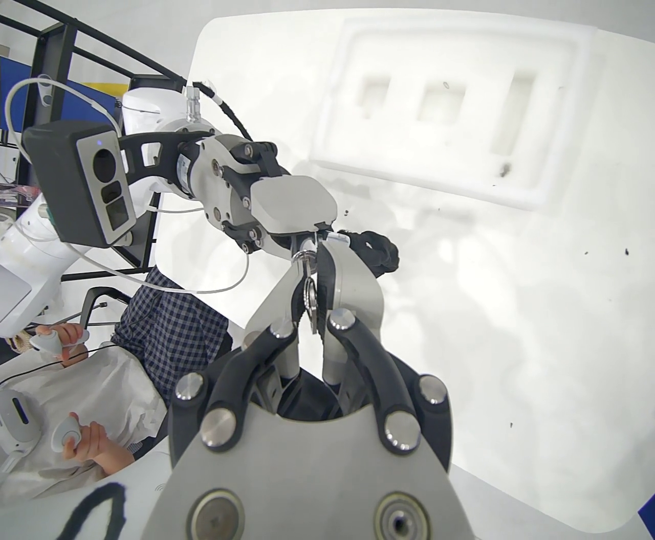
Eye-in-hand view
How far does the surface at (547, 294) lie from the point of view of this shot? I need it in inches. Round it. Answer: 11 in
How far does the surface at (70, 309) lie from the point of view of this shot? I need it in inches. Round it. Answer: 85 in
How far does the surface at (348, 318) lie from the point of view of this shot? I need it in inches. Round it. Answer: 3 in
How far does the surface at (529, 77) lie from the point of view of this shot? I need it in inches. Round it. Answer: 10 in
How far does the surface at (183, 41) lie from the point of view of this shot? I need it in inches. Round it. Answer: 51 in
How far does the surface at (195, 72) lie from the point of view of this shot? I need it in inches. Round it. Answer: 20 in
